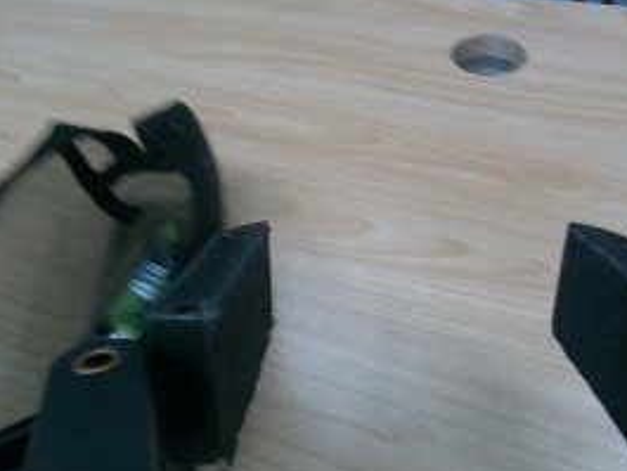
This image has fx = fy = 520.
how about the spot at pixel 431,325, is it farther than 10 cm from the camera
Answer:
Yes
is the spot at pixel 545,188 closer than 10 cm to the camera
Answer:
No
How much greater is the camera distance to the spot at pixel 140,69 than to the spot at pixel 83,332?
Answer:
Around 13.9 cm deeper.
what is distance of the spot at pixel 188,287 to the camera
Answer:
Somewhere near 7.9 cm.
